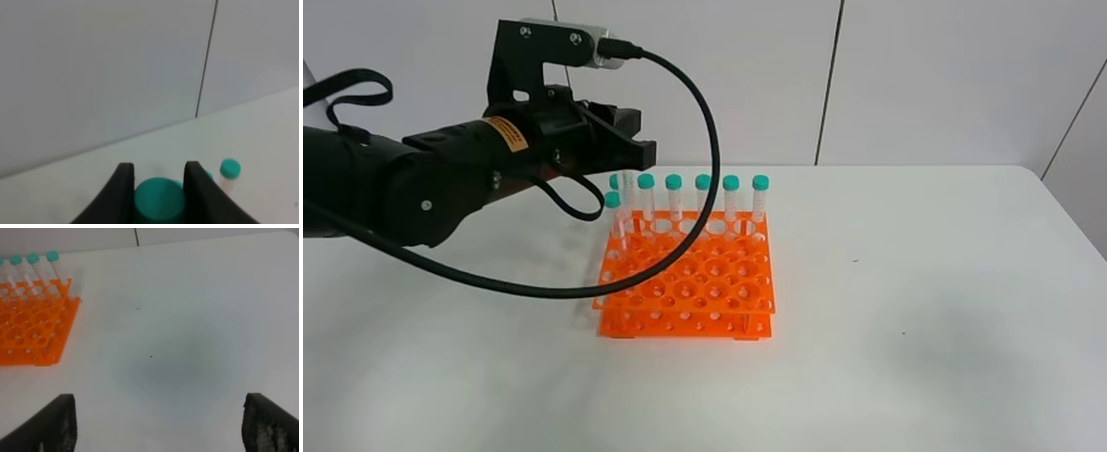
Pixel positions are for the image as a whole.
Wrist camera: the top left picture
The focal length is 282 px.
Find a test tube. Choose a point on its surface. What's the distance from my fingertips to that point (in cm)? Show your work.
Where the fingertips would meet: pixel (159, 182), depth: about 12.4 cm
Test tube: pixel (158, 205), depth: about 10.6 cm
Forward = object depth - fingertip depth = 10.6 - 12.4 = -1.8 cm
Right of the fingertips: about -0.1 cm
Down from the fingertips: about 0.4 cm
Total distance = sqrt(forward^2 + right^2 + down^2) = sqrt((-1.8)^2 + (-0.1)^2 + 0.4^2) = 1.8 cm
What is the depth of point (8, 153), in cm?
39.9
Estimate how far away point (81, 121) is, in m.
0.42
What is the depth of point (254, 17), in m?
0.48
